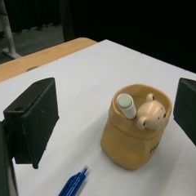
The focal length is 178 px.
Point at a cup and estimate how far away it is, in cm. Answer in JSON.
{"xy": [135, 135], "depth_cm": 18.8}
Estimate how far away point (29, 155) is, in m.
0.079
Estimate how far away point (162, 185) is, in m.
0.213
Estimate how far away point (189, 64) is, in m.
0.764
